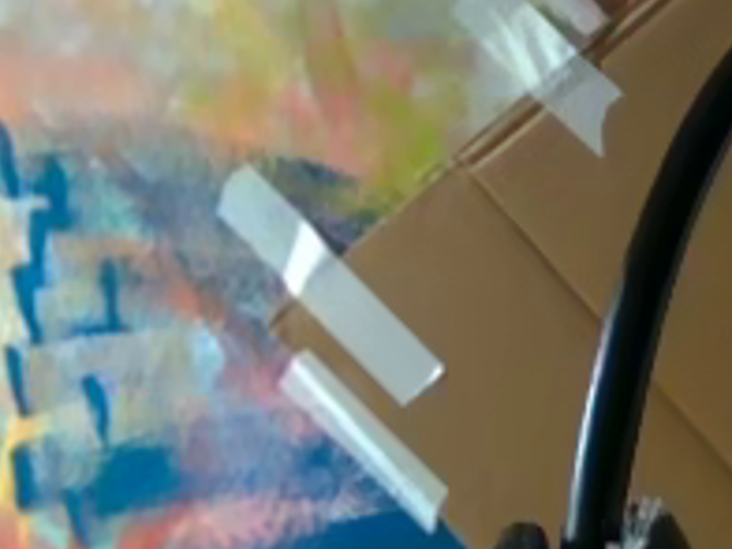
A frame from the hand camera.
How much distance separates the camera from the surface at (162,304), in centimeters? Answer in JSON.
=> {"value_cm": 103.3}
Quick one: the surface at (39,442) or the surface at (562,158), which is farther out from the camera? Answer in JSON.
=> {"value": "surface at (39,442)"}
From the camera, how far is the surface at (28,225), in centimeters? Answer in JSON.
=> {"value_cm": 103.8}
